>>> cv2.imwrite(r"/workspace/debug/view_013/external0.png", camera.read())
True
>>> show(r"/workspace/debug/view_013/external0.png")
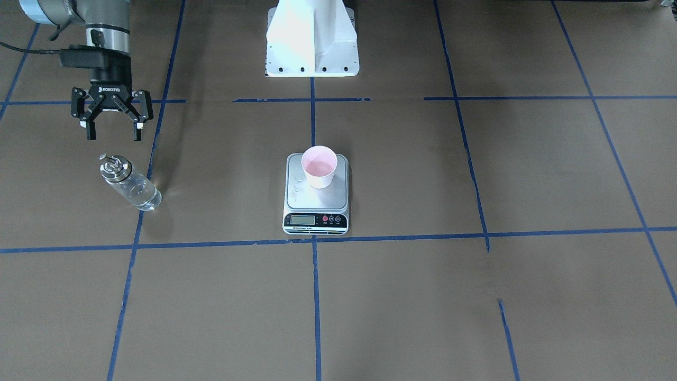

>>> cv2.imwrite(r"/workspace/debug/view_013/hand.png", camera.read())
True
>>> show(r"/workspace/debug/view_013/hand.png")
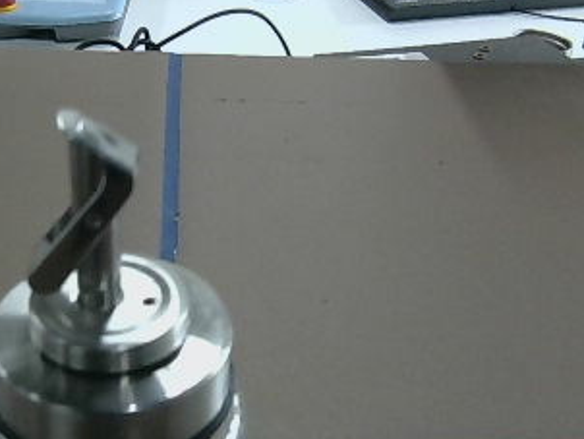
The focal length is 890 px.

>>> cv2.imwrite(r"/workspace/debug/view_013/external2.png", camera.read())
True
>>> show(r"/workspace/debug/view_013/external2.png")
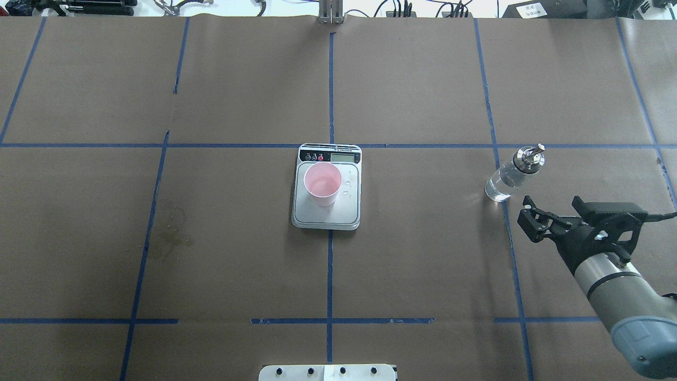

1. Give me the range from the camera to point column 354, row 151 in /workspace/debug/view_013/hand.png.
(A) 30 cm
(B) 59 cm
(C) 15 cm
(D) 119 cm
(B)
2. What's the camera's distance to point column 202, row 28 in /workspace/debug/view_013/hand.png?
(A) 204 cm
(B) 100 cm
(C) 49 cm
(B)
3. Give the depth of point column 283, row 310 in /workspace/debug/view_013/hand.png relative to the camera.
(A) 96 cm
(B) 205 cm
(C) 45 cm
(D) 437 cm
(C)
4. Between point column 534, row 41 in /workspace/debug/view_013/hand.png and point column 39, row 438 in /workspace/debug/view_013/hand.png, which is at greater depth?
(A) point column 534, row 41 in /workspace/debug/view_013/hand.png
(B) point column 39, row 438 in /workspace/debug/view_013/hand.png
(A)
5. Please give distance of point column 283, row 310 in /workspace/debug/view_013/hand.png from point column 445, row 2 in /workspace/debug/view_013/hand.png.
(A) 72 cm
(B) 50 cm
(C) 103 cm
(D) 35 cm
(A)
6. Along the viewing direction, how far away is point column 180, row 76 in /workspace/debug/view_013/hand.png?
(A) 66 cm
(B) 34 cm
(A)
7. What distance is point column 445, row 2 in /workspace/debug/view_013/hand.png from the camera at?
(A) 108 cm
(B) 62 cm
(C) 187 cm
(A)
